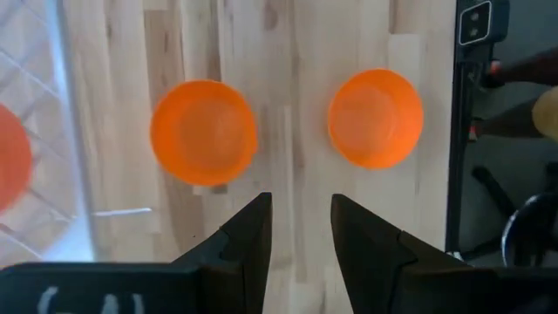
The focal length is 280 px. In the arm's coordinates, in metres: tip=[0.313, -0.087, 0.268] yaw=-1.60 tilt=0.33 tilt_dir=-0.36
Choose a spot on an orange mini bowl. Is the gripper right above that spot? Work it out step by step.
Orange mini bowl: pixel (204, 140)
Spot straight below the gripper: (266, 167)
Error right in the picture ~ -0.080 m
Error up in the picture ~ 0.035 m
Picture right, in the arm's axes = (cos(yaw), sin(yaw)) = (cos(-1.60), sin(-1.60)) = (-0.029, -1.000)
Picture up, in the arm's axes = (-sin(yaw), cos(yaw)) = (1.000, -0.029)
Move = error right * picture right + error up * picture up = -0.080 * (-0.029, -1.000) + 0.035 * (1.000, -0.029) = (0.037, 0.079) m
New position = tip + move = (0.313, -0.087) + (0.037, 0.079) = (0.350, -0.008) m
Length of the move = sqrt(0.037**2 + 0.079**2) = 0.087 m
Lined up (within 0.02 m)? 0.087 >= 0.02, so no
